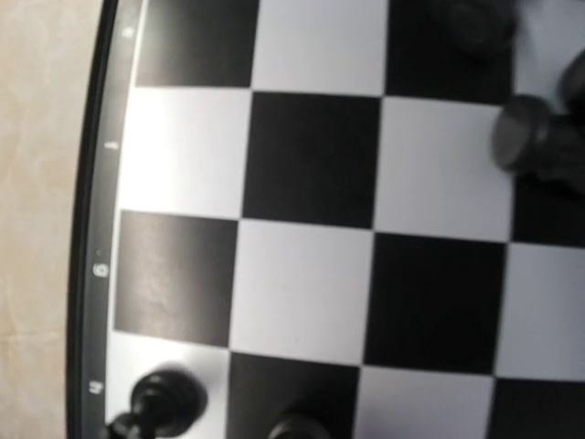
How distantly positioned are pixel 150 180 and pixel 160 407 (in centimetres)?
5.5

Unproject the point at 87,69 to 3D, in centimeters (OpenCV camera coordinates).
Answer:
(-6.3, -4.7, 13.6)

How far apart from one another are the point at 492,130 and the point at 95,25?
0.121 metres

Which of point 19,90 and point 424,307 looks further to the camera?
point 19,90

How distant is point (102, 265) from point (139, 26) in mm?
64

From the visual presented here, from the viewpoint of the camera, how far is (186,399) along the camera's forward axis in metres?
0.108

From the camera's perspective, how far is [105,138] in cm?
11.6

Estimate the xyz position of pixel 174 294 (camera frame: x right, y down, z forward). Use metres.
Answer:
(-0.028, 0.018, 0.112)

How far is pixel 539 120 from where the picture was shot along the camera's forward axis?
0.286ft

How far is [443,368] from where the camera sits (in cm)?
10.3

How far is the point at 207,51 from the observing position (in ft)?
0.370

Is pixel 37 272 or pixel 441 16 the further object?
pixel 37 272

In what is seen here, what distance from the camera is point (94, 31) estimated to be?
13.6 centimetres

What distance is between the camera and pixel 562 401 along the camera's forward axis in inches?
3.87

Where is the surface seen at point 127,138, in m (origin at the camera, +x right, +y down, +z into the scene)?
(-0.041, -0.021, 0.115)

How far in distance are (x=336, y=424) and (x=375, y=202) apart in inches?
2.11

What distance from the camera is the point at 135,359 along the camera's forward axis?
113 mm

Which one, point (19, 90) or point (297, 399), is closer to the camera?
point (297, 399)

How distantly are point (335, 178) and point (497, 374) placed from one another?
0.196 feet

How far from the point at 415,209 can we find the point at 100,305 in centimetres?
8.2

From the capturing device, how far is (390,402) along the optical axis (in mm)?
104
